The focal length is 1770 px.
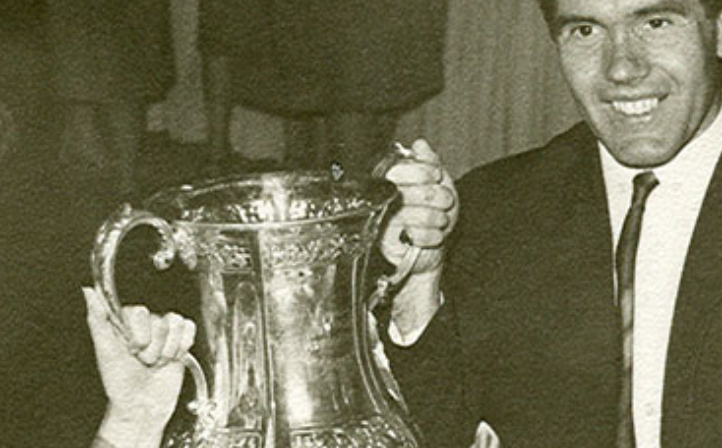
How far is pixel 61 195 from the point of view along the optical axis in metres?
4.29

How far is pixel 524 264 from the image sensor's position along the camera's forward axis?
194 cm

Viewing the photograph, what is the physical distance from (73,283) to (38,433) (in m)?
0.64

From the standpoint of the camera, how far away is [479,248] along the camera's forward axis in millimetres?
1969

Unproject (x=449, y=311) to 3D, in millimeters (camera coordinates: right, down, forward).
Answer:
(91, 90, 1826)

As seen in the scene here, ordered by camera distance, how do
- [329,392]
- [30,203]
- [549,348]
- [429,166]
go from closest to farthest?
1. [329,392]
2. [429,166]
3. [549,348]
4. [30,203]

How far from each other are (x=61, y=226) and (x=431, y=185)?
2.58 m

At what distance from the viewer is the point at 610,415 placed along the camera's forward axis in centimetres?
187

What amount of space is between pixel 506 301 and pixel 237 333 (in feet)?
2.21

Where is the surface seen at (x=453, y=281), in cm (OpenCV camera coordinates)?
(10, 6, 196)

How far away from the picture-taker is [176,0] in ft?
16.8

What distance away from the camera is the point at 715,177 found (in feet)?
6.11

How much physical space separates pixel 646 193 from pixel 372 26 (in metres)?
2.46

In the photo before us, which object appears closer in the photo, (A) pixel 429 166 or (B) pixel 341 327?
(B) pixel 341 327

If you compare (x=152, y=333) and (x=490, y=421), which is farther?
(x=490, y=421)

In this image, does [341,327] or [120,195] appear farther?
[120,195]

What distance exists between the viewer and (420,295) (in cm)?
177

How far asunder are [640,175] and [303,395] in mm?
612

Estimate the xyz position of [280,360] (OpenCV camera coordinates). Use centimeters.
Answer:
(-6, 10, 131)

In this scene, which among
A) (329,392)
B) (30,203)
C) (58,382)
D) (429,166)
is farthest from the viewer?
(30,203)

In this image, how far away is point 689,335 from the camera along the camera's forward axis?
5.98ft

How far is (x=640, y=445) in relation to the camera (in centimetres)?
184

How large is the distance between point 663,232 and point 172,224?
763 mm
